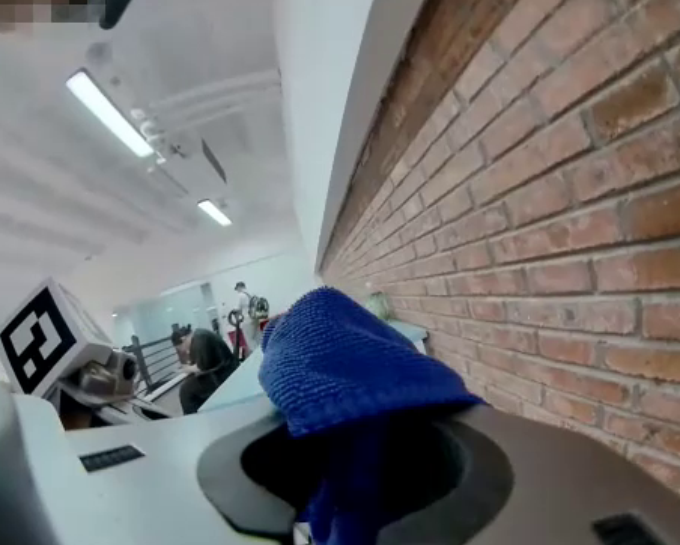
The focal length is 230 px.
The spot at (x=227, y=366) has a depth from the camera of 203.3 centimetres.
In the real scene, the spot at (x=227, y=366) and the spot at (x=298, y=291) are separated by 283.1 centimetres, point to point.
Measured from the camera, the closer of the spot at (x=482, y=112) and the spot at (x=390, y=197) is the spot at (x=482, y=112).
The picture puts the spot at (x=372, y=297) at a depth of 105.0 centimetres.
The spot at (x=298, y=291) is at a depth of 480.9 centimetres.
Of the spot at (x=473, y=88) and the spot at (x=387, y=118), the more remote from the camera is the spot at (x=387, y=118).
